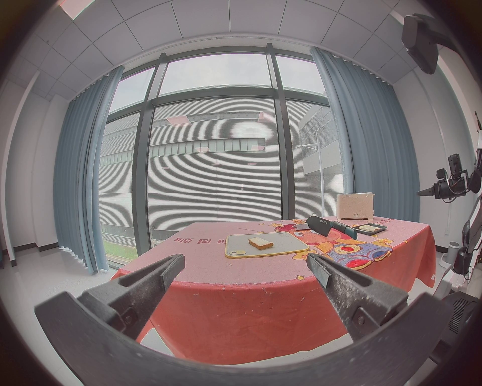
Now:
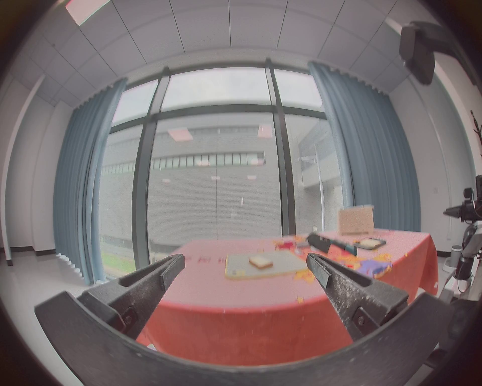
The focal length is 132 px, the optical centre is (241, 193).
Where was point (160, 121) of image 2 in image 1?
[157, 108]
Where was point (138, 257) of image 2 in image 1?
[140, 244]
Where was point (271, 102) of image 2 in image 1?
[272, 88]
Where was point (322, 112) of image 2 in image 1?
[324, 99]
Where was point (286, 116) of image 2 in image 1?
[287, 102]
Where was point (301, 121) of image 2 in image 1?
[303, 108]
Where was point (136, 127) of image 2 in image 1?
[133, 115]
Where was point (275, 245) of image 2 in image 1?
[275, 227]
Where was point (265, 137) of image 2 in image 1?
[266, 123]
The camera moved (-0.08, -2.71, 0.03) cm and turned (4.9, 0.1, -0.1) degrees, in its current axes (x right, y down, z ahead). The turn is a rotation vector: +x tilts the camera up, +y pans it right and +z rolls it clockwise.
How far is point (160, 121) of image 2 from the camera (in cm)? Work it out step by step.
Same point in image 1: (157, 108)
Lens distortion: too large to triangulate
Estimated depth ≈ 128.9 cm
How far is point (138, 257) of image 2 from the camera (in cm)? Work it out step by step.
Same point in image 1: (140, 244)
Lens distortion: too large to triangulate
Estimated depth ≈ 102.2 cm
